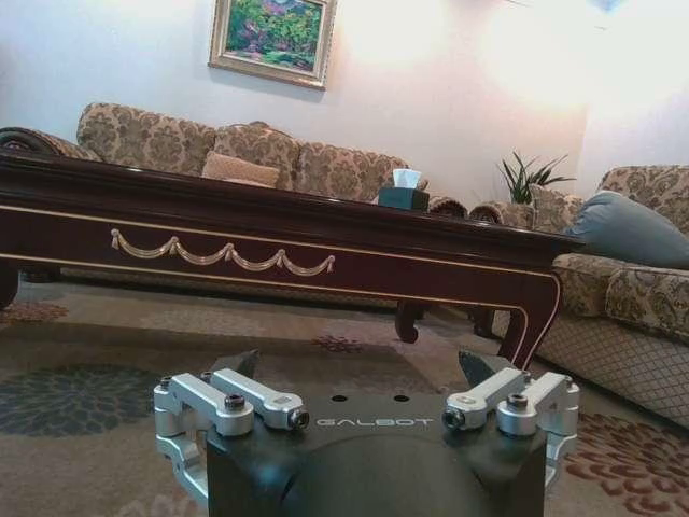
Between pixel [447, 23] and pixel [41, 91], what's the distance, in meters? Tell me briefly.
About 2.81 m, straight-line.
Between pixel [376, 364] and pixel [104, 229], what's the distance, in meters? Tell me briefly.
About 0.95 m, straight-line.
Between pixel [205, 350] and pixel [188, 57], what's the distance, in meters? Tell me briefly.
About 2.24 m, straight-line.
